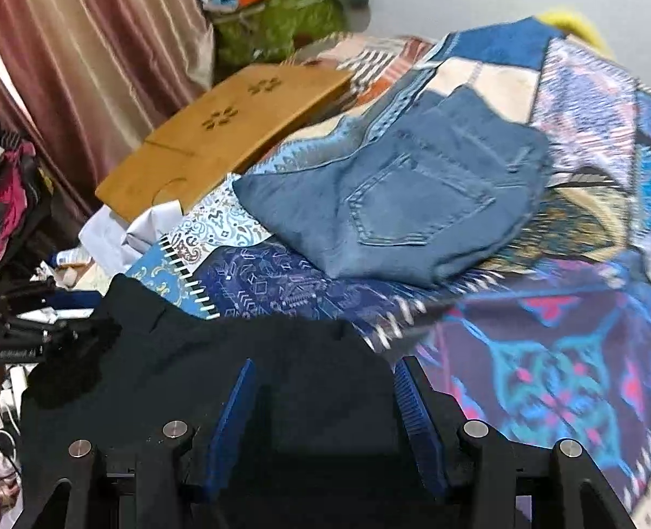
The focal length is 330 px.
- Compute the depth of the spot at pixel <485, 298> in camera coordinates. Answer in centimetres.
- 17.5 centimetres
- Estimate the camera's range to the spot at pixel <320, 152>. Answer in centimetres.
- 40.0 centimetres
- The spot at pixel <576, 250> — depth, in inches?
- 8.5 inches
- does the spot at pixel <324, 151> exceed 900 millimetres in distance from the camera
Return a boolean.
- false
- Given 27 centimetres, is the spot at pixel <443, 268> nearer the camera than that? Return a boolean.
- true
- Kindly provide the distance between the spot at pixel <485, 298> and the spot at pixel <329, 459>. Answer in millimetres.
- 122 millimetres
